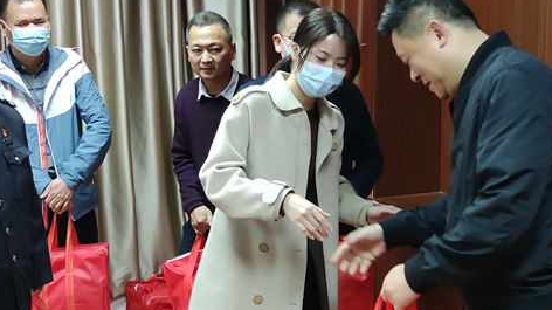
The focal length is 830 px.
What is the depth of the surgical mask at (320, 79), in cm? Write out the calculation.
Edges: (296, 77), (344, 77)
Physical span ≈ 13.4 cm
Span in pixels = 344 - 296 = 48 px
Distance from the camera = focal length * physical span / span in pixels = 830 * 13.4 / 48 = 231.7 cm
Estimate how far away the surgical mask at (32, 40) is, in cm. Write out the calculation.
Edges: (10, 41), (50, 40)
Physical span ≈ 14.8 cm
Span in pixels = sqrt((50 - 10)^2 + (41 - 40)^2) = 40 px
Distance from the camera = focal length * physical span / span in pixels = 830 * 14.8 / 40 = 307.1 cm
